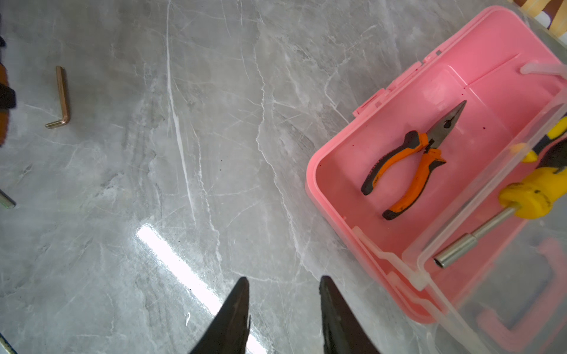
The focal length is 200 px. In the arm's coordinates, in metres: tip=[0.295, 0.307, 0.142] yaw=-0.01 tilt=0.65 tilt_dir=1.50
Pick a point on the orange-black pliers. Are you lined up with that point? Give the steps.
Orange-black pliers: at (420, 175)
Spot straight below the gripper: (275, 247)
Offset right in the picture: about 0.164 m
Offset up in the picture: about 0.075 m
Picture right, in the arm's axes = (cos(yaw), sin(yaw)) = (cos(-0.01), sin(-0.01)) = (1.000, -0.010)
Picture up, in the arm's axes = (-sin(yaw), cos(yaw)) = (0.010, 1.000)
Move = offset right * picture right + offset up * picture up = 0.164 * (1.000, -0.010) + 0.075 * (0.010, 1.000) = (0.165, 0.073) m
Target = tip + move = (0.295, 0.307) + (0.165, 0.073) = (0.460, 0.380) m
Distance to move = sqrt(0.165^2 + 0.073^2) = 0.180 m
Lined up (within 0.02 m)? 0.180 >= 0.02, so no
